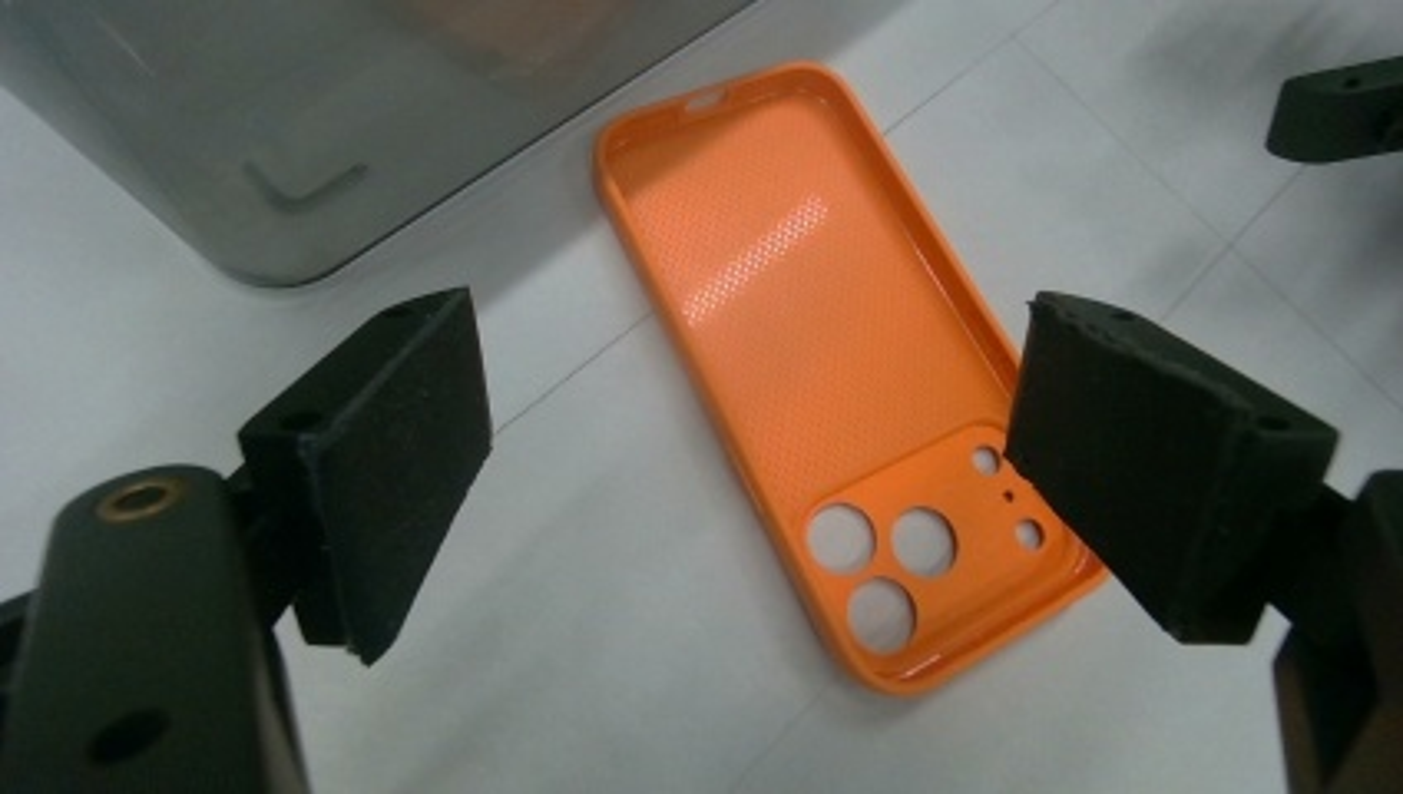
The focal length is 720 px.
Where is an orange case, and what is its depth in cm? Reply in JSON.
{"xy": [838, 339], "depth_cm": 18.4}
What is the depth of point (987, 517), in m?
0.17
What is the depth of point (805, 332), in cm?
18.3
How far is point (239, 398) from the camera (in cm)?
16.0
